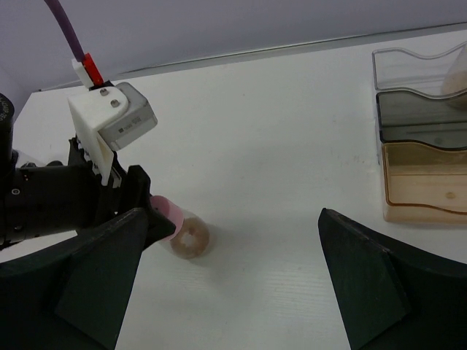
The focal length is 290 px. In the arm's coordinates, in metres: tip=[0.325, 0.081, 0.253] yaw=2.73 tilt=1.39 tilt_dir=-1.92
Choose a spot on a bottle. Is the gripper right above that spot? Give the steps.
Bottle: at (190, 240)
Where the gripper would land: (297, 286)
Error right in the image ~ -0.130 m
Error up in the image ~ 0.058 m
Image right, in the arm's axes = (cos(yaw), sin(yaw)) = (cos(2.73), sin(2.73)) = (-0.916, 0.400)
Image up, in the arm's axes = (-sin(yaw), cos(yaw)) = (-0.400, -0.916)
Move = error right * image right + error up * image up = -0.130 * (-0.916, 0.400) + 0.058 * (-0.400, -0.916) = (0.096, -0.105) m
Goal = tip + move = (0.325, 0.081) + (0.096, -0.105) = (0.421, -0.024) m
Distance to move = sqrt(0.096**2 + (-0.105)**2) = 0.142 m
Lined up (within 0.02 m)? 0.142 >= 0.02, so no
